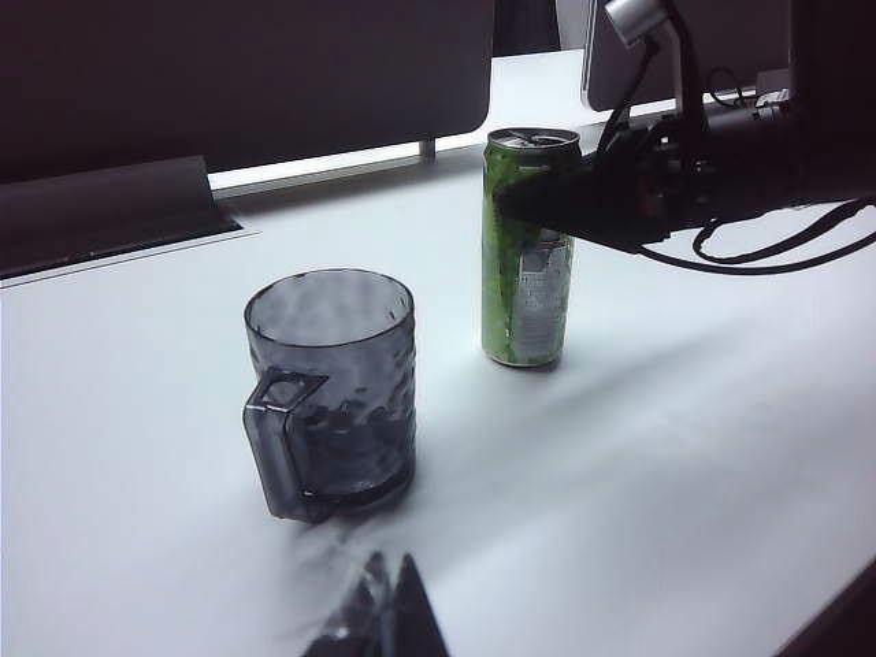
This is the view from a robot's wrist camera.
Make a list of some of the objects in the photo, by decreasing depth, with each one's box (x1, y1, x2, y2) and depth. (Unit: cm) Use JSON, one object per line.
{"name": "black monitor", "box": [0, 0, 493, 183], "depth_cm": 58.5}
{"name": "gray plastic mug", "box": [244, 270, 415, 523], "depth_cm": 26.3}

